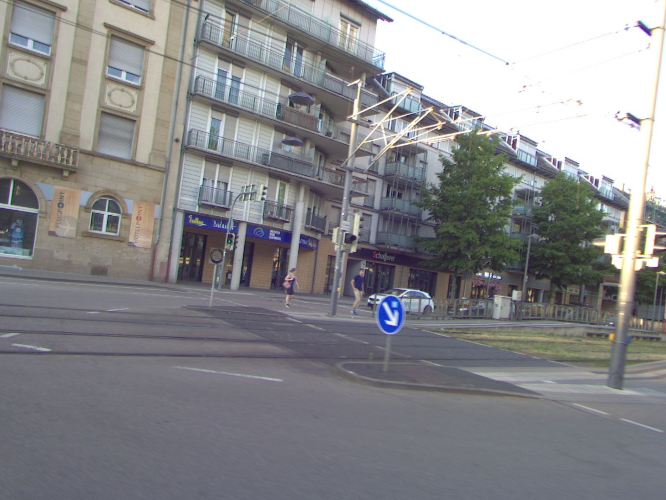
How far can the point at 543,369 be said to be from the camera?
10.5 m

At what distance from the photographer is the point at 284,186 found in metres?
28.9

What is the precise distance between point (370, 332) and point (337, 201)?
2266 centimetres

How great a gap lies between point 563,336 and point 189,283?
20.8 m

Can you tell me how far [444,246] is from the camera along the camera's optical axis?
34.8 metres

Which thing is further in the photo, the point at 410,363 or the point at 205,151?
the point at 205,151

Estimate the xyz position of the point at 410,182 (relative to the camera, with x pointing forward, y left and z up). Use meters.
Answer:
(37.91, -6.37, 5.25)

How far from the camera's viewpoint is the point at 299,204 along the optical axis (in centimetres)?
2904

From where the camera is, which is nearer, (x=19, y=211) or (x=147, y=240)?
(x=19, y=211)

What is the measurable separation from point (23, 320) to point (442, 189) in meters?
32.1

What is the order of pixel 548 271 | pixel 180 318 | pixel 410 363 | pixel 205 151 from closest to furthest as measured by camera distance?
pixel 410 363 < pixel 180 318 < pixel 205 151 < pixel 548 271

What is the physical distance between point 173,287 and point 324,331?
13604 millimetres

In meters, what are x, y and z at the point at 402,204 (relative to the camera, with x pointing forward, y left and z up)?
(37.47, -5.64, 3.55)

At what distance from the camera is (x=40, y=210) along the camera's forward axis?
67.6 ft

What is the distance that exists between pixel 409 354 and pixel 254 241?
2245 centimetres

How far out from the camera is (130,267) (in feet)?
75.0

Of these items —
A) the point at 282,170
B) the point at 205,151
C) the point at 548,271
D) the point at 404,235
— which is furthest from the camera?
the point at 548,271

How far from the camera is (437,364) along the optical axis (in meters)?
9.38

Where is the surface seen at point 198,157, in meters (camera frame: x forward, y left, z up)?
(25.02, 7.34, 4.81)

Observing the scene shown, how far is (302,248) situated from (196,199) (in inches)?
409

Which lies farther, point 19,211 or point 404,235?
point 404,235

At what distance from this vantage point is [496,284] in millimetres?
47364

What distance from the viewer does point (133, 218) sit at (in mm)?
22892
